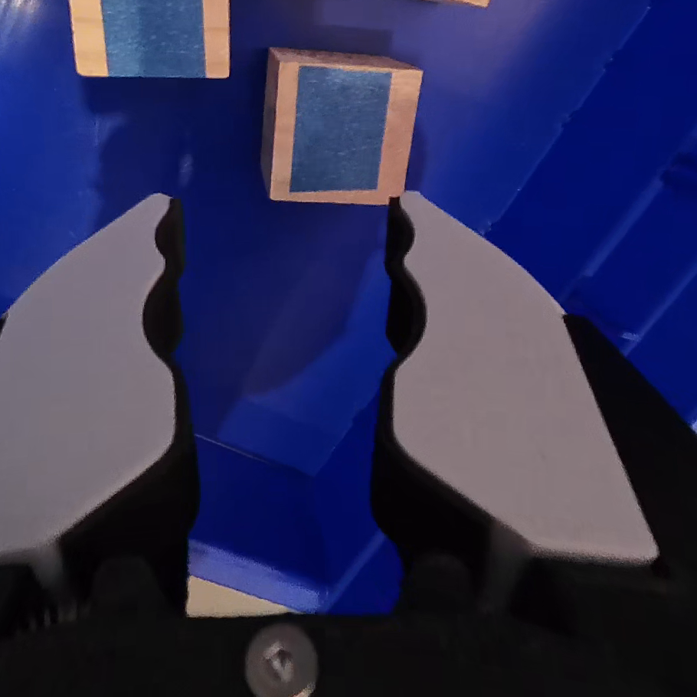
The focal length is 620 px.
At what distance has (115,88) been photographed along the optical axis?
17.8 cm

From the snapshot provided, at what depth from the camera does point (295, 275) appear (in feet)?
0.740

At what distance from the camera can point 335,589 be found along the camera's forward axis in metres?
0.240

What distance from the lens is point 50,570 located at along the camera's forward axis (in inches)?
2.56

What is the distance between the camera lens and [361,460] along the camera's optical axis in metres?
0.253

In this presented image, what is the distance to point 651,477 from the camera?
0.077m

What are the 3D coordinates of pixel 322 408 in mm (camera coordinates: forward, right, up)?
(260, -13, -22)

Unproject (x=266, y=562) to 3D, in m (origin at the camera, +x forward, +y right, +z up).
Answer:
(0.234, -0.031, -0.072)

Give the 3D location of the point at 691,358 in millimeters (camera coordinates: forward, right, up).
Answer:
(157, 79, 0)

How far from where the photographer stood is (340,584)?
0.239 metres

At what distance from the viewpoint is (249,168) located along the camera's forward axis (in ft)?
0.657

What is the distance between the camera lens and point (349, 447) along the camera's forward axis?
26.2cm
